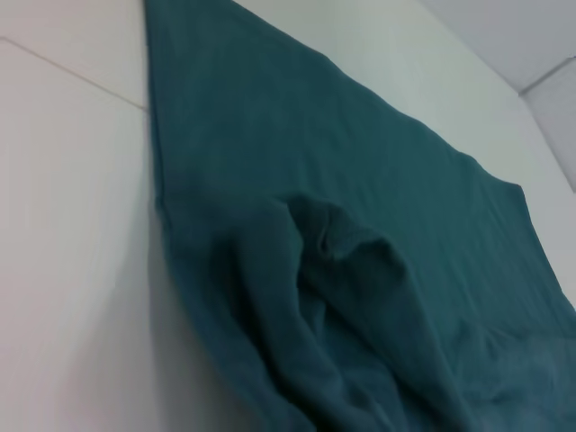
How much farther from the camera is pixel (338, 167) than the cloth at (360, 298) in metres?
Something like 0.11 metres.
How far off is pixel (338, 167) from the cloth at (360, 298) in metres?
Roughly 0.14 metres.
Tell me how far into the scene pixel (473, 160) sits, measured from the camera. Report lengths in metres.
About 0.65 metres.
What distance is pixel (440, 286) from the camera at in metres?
Pixel (440, 286) sits about 0.43 metres away.
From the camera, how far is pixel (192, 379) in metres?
Around 0.23 metres.
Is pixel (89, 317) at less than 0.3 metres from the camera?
yes
